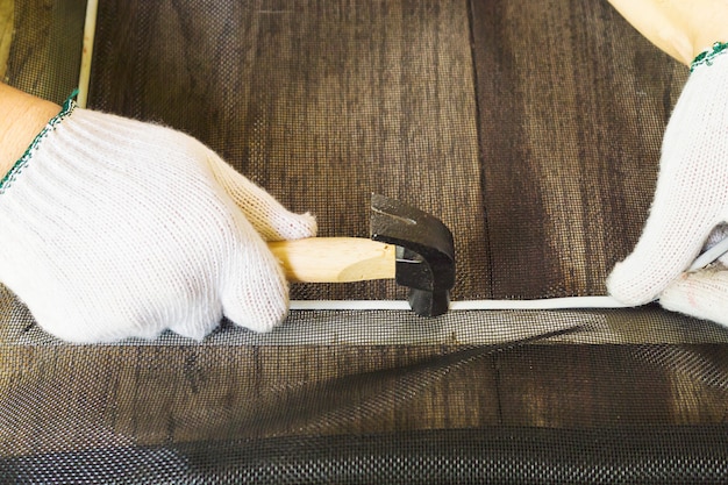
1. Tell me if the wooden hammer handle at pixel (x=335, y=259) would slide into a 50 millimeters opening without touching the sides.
Yep.
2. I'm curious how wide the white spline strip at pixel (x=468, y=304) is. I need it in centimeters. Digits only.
0.4
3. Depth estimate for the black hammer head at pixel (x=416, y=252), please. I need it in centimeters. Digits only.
60.9
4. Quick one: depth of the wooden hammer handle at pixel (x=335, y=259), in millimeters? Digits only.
634
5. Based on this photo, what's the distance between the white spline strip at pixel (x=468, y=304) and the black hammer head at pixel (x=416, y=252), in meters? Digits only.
0.091
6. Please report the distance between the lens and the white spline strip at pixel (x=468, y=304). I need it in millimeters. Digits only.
687
